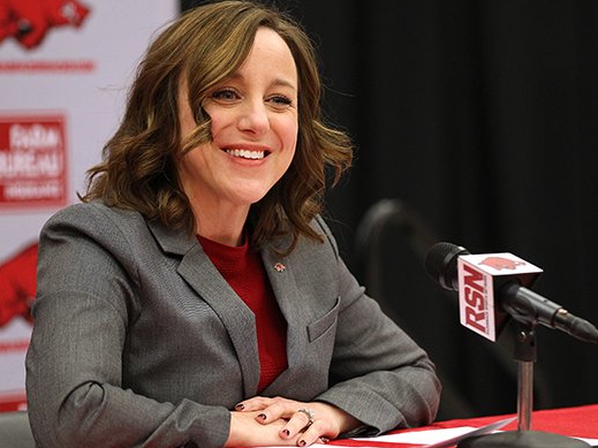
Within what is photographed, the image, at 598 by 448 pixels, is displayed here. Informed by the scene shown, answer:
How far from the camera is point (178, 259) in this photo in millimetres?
4689

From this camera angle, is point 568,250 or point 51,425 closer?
point 51,425

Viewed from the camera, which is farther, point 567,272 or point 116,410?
point 567,272

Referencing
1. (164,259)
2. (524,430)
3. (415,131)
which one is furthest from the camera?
(415,131)

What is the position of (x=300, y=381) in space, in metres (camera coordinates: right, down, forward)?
(0.00, 0.33, 4.89)

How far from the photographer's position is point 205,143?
4.73 metres

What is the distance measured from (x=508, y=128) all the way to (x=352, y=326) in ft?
15.9

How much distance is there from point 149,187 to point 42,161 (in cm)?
275

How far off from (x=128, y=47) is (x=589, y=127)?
3.21m

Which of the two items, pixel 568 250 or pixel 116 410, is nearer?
pixel 116 410

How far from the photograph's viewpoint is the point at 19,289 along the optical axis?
7.42 metres

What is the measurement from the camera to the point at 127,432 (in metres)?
4.08

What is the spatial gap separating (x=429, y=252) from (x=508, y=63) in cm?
602

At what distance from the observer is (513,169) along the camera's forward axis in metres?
10.1

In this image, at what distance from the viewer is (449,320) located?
33.3 feet

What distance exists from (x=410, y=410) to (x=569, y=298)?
549 centimetres

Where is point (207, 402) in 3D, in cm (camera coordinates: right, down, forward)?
(-18, 35, 458)

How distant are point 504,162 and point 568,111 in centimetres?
43

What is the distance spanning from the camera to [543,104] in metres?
10.3

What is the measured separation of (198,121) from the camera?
476 cm

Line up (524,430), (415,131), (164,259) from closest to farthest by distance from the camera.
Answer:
(524,430) → (164,259) → (415,131)

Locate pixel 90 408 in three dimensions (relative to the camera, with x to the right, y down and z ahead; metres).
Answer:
(-0.36, 0.32, 4.06)

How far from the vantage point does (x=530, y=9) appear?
10.1 metres
